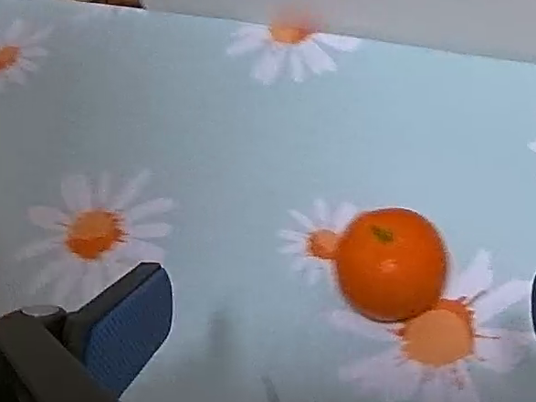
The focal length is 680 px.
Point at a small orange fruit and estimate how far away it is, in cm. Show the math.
Position in the image: (392, 261)
Endpoints: (386, 208), (396, 321)
Span in the image = √((396 − 386)² + (321 − 208)²) = 113 px
True span ≈ 3.7 cm
Depth = focal length × true span ÷ span in the image = 680 × 3.7 ÷ 113 = 22.3 cm
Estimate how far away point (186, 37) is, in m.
0.321
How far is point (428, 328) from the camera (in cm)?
21.8
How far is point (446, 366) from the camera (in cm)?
20.8
